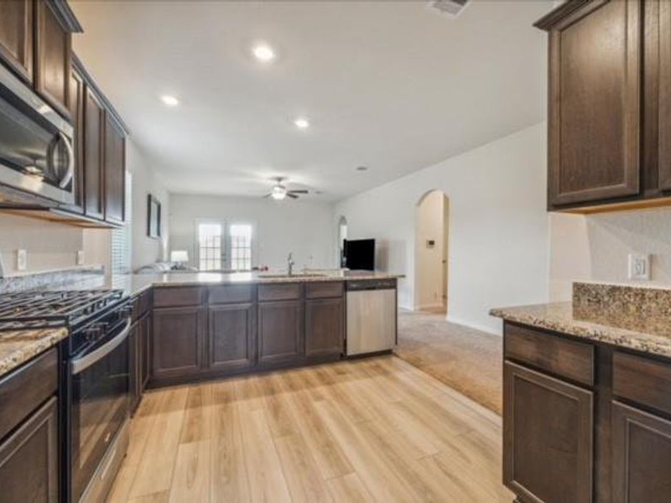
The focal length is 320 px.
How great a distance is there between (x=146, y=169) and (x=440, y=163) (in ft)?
16.0

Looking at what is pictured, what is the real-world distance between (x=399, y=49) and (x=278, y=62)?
3.06 feet

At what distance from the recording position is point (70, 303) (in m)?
1.41

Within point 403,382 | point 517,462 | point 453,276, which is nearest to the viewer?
point 517,462

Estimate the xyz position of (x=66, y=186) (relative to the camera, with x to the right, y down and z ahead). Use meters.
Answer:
(-1.36, -0.33, 1.63)

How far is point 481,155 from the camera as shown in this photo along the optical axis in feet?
15.4

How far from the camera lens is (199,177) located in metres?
6.61

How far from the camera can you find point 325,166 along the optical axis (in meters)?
5.76

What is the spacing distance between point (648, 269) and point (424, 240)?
4.96 m

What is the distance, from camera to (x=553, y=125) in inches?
65.6

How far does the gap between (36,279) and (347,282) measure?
8.10 ft

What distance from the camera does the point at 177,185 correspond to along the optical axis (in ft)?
24.5

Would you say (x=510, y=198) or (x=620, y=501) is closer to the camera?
(x=620, y=501)

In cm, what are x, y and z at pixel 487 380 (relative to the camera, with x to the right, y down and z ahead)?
(139, 117, 297)

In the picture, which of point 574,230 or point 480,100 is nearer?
point 574,230

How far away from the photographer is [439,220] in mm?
6818

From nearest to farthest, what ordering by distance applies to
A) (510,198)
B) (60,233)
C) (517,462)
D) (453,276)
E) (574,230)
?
(517,462) → (574,230) → (60,233) → (510,198) → (453,276)

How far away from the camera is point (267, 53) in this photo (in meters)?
2.41

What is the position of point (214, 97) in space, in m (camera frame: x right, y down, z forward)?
(-1.17, -1.48, 3.11)

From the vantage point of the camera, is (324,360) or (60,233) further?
(324,360)

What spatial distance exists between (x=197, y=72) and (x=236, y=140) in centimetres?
171

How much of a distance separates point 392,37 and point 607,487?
8.67ft

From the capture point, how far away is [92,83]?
6.92 feet
